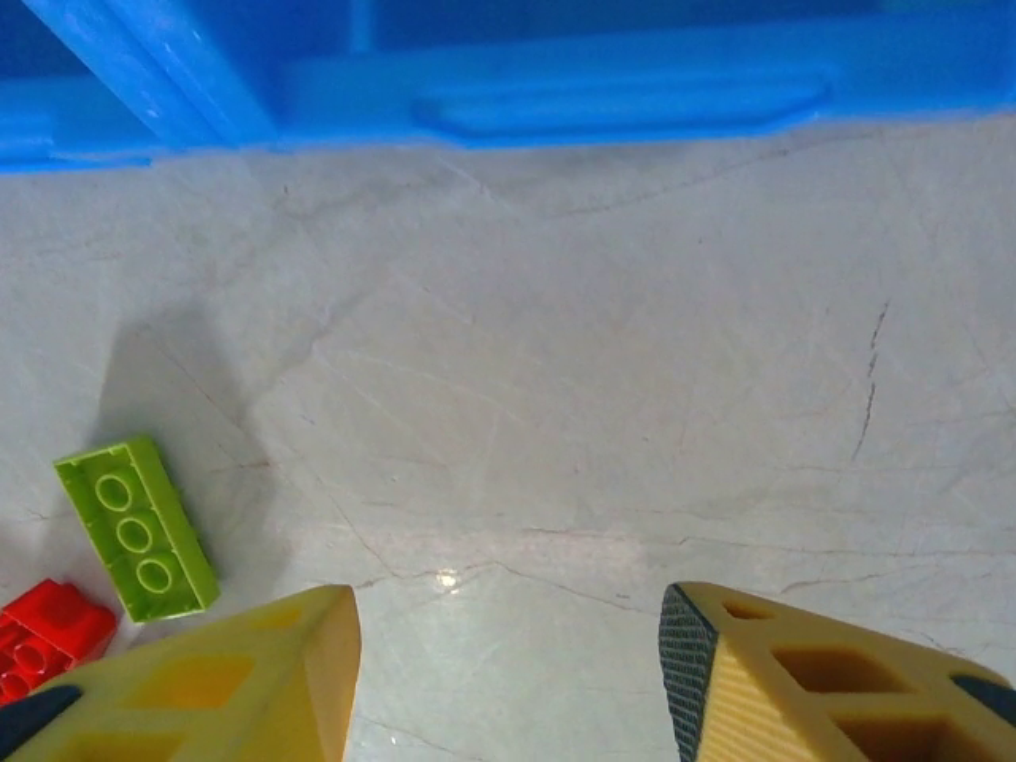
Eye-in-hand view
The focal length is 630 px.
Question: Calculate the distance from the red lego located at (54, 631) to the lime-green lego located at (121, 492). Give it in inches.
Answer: 2.2 in

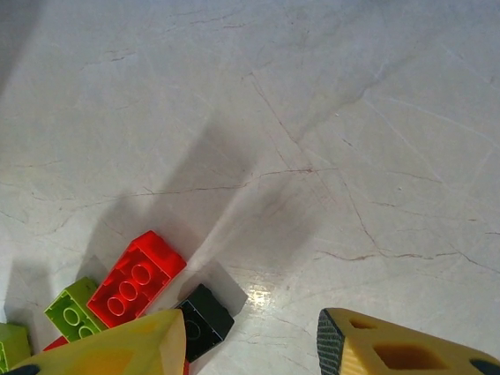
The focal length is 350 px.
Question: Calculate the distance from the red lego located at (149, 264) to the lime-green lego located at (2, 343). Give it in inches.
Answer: 6.1 in

